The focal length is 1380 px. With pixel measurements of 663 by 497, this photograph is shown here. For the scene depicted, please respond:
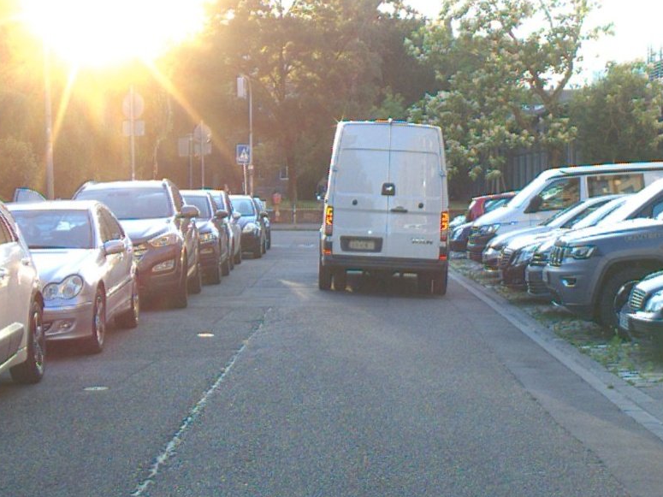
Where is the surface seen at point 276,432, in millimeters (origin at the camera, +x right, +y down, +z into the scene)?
(-339, 1098, 8756)

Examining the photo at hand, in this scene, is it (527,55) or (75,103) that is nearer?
(75,103)

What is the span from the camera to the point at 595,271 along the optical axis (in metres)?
14.9

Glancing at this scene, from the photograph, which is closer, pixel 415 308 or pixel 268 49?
pixel 415 308

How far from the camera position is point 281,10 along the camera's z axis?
7863cm

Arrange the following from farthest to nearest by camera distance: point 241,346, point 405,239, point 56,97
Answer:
point 56,97 → point 405,239 → point 241,346

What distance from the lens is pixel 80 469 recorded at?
25.1 feet

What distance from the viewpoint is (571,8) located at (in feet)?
186

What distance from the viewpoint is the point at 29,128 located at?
38.5 meters

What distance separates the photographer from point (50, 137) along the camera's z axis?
106ft

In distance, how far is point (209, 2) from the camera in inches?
3024

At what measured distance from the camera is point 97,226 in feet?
47.1

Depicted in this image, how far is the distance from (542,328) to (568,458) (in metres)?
8.60

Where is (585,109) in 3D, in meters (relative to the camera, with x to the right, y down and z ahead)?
(12.93, -6.71, 69.69)

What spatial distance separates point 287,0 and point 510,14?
24252mm

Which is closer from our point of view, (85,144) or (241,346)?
(241,346)

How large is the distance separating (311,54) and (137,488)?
70.2 meters

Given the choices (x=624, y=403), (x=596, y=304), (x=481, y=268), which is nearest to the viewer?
(x=624, y=403)

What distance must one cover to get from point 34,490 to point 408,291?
1573cm

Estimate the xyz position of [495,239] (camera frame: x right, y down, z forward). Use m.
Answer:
(3.05, -0.16, 25.61)

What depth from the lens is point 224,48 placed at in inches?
2999

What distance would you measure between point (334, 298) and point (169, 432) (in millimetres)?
11545

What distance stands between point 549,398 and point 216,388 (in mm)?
2586
